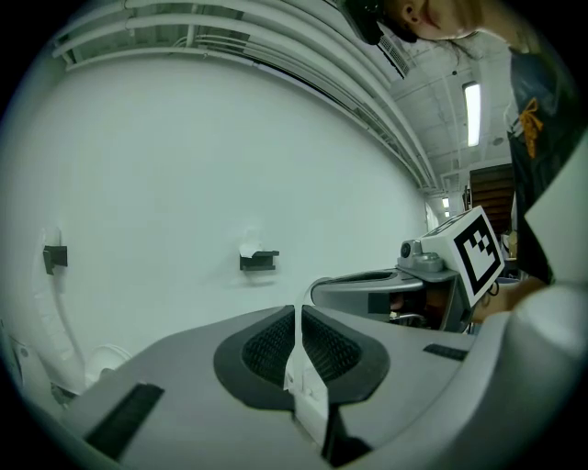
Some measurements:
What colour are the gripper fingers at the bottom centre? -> Black
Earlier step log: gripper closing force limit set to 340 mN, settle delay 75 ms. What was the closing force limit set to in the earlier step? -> 340 mN
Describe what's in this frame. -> A fisheye view past dark gripper fingers toward a plain wall with two small dark mounts, with a printed square marker and part of a person on the right and pipes overhead.
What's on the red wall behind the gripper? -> The wall is white, not red; it has small dark mounts on it.
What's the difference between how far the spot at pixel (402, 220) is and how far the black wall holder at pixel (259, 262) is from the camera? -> The spot at pixel (402, 220) sits 1.225m further back.
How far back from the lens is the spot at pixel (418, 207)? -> That's 2.685m.
